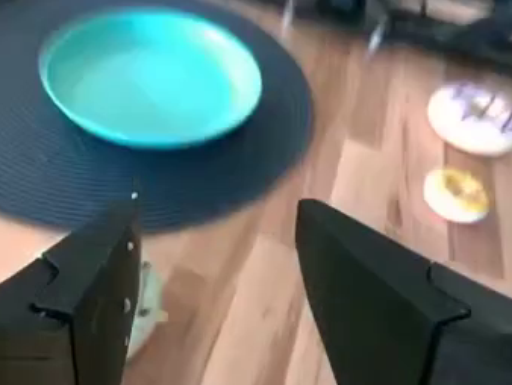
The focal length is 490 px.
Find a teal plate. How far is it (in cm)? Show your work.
Pixel: (152, 75)
Endpoints: (41, 78), (259, 78)
Apparent size = 259 − 41 = 218 px
Actual size ≈ 20.0 cm
Distance = focal length × actual size / apparent size = 490 × 20.0 / 218 = 45.0 cm
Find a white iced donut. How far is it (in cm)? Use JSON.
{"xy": [474, 117], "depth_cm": 46.9}
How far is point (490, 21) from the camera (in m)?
0.546
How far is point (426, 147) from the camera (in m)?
0.462
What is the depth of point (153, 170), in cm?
39.8
